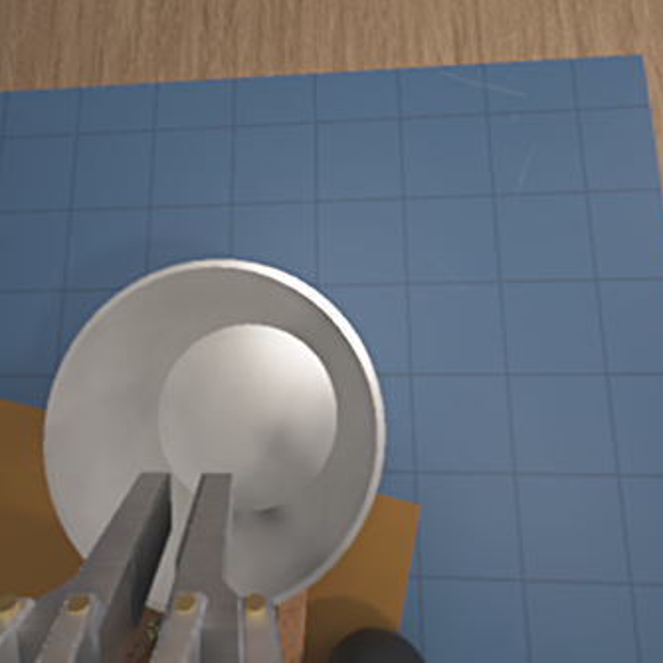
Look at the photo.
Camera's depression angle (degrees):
84
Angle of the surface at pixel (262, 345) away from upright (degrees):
90
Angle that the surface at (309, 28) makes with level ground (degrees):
0
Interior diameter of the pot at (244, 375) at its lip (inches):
5.5
